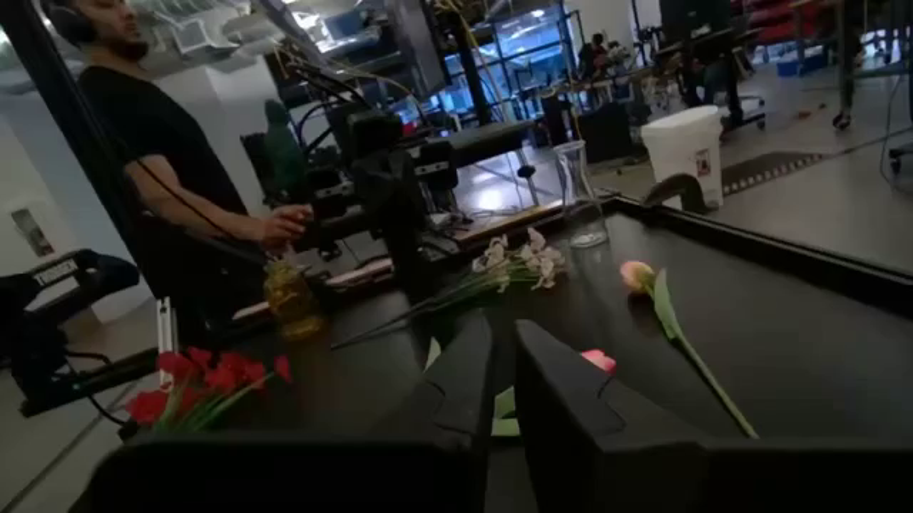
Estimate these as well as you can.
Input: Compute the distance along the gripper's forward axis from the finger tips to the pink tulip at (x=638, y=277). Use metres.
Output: Roughly 0.34 m ahead of the tips.
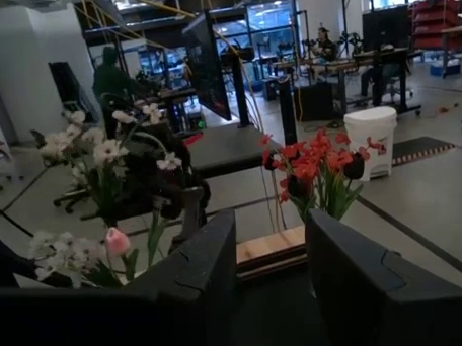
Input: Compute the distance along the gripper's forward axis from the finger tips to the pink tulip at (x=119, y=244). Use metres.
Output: Roughly 0.31 m ahead of the tips.
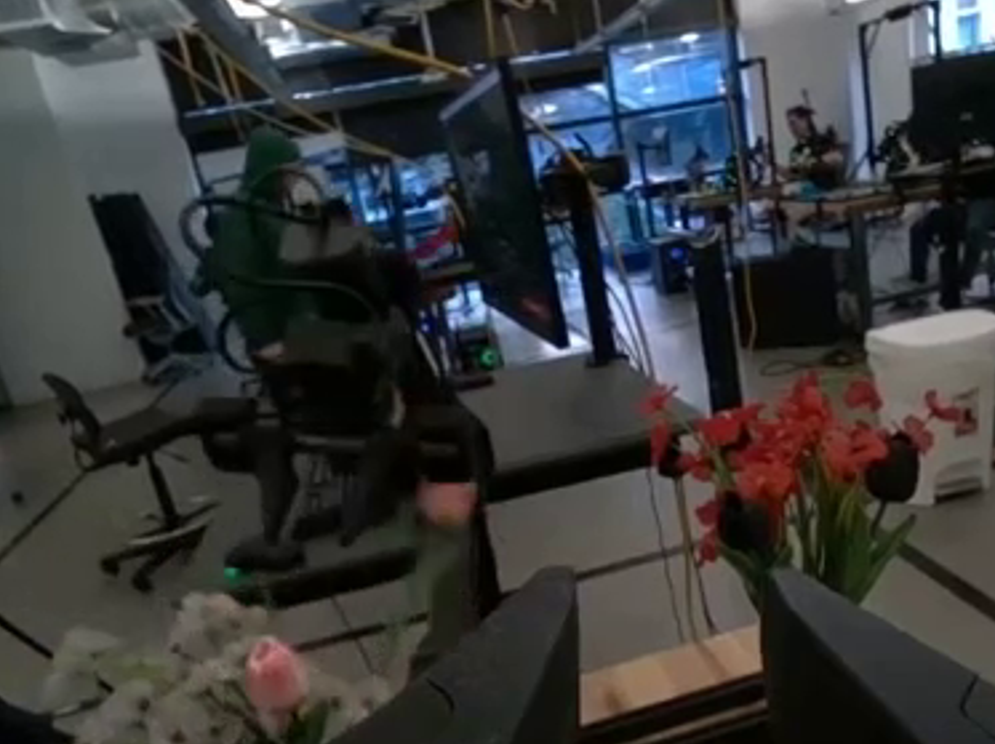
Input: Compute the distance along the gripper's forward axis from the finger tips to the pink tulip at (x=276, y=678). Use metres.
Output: Roughly 0.30 m ahead of the tips.
